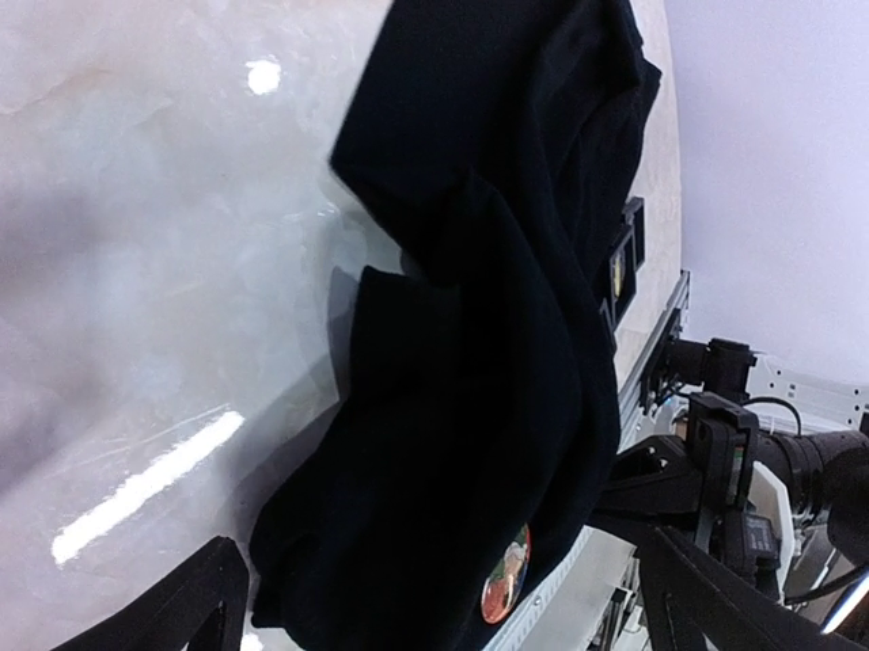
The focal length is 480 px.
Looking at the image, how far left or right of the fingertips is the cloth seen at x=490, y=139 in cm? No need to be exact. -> right: 3 cm
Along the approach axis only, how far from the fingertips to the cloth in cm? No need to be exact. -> 17 cm
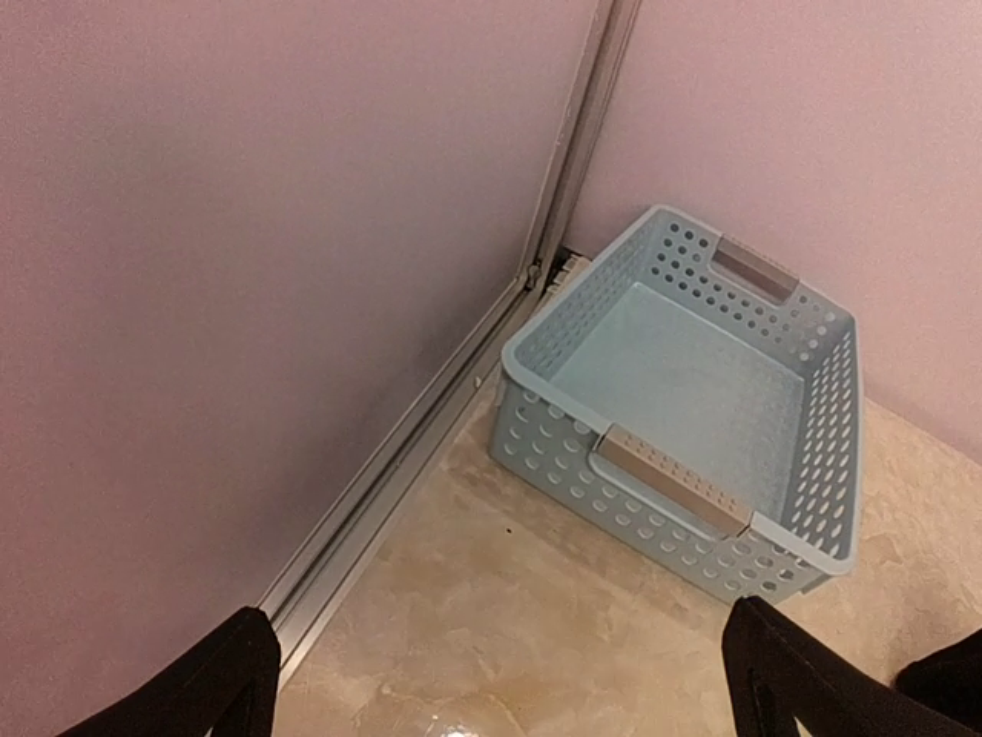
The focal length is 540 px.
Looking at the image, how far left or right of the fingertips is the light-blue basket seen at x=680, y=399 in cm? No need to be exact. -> right: 14 cm
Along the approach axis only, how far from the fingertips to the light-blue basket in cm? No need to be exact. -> 28 cm
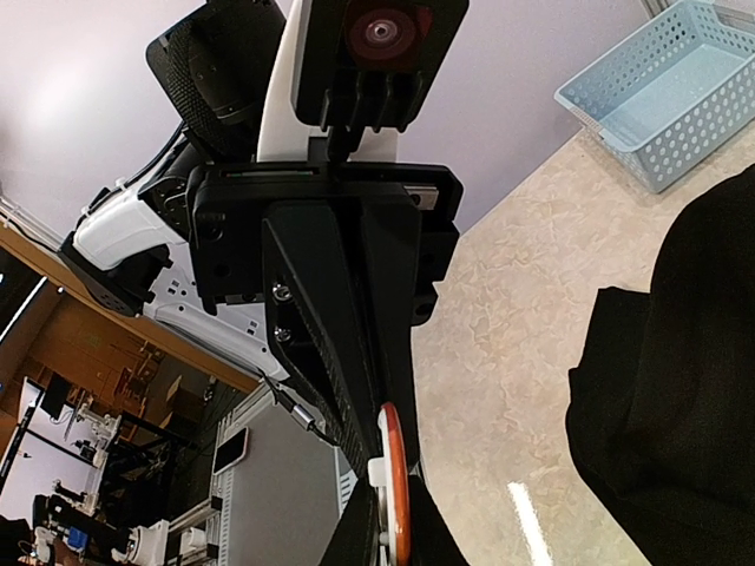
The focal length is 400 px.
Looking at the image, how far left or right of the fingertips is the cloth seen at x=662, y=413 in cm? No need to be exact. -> right: 20 cm
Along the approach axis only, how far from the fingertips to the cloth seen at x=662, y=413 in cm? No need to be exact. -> 10 cm
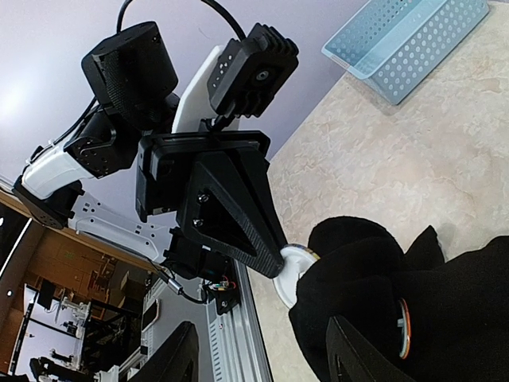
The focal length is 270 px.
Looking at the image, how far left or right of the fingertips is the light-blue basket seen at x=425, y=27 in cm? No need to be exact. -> right: 24 cm
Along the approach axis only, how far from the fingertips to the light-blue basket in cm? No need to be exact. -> 30 cm
